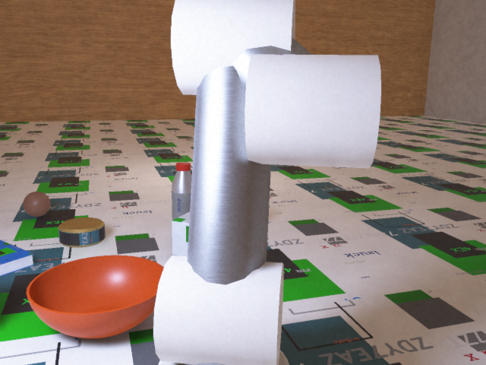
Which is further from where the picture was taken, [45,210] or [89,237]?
[45,210]

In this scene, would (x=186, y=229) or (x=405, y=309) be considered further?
(x=186, y=229)

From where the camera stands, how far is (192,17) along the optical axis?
0.43m

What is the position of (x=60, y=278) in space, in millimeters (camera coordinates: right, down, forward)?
(-252, 133, 646)

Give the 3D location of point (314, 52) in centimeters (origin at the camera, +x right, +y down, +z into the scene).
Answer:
(54.3, -98.5, 353.3)

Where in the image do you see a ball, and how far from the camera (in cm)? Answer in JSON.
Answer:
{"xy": [36, 204], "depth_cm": 102.8}

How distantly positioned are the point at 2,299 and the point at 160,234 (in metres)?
0.34

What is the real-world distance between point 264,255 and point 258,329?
7.3 centimetres

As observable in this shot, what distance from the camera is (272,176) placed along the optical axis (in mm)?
1505

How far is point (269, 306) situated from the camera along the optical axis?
1.341 feet

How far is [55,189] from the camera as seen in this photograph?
130.0cm

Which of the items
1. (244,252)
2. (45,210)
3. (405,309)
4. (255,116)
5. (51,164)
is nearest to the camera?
(255,116)

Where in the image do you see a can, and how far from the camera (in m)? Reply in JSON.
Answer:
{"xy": [81, 232], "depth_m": 0.865}

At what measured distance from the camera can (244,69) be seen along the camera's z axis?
1.397 ft

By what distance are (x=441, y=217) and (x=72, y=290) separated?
2.744ft

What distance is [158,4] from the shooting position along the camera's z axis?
3126mm

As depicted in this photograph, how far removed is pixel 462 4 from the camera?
3484 mm

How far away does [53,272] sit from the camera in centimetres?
63.9

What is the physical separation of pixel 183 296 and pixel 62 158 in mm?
1500
